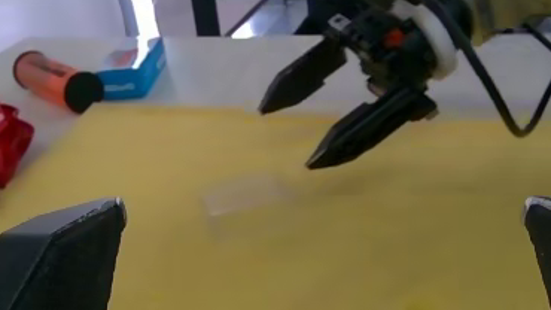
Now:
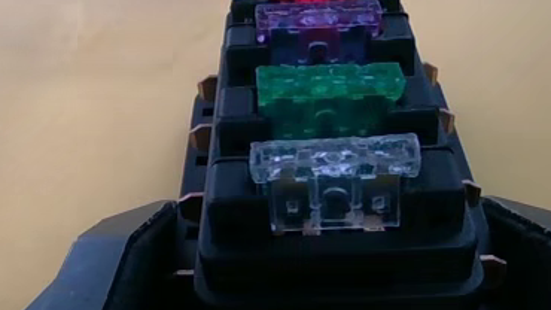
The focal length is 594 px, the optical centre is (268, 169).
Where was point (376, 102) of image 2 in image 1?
out of view
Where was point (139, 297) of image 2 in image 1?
on the gripper
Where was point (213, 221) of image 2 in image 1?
out of view
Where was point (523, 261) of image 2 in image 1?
out of view
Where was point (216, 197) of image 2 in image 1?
out of view
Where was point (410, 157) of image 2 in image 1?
out of view
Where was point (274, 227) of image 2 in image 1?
out of view
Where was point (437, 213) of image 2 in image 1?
out of view
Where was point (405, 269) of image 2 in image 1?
out of view
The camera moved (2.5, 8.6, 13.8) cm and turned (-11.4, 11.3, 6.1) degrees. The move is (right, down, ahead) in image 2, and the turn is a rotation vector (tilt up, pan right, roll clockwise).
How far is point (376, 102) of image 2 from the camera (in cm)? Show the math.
Match in image 1: out of view, so can't triangulate
Estimated depth ≈ 9.3 cm
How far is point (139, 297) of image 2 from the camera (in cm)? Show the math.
Match in image 1: it moves with the camera, so can't triangulate
Estimated depth ≈ 7.6 cm
